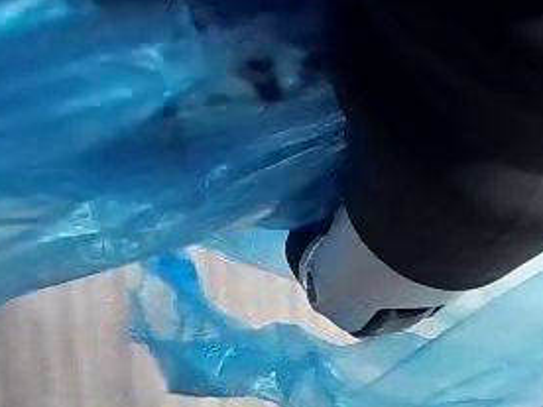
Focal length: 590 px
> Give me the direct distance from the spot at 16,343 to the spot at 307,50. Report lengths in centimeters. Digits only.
77.7
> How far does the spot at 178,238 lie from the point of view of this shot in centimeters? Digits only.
11.4
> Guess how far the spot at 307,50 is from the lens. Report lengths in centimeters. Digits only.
8.6
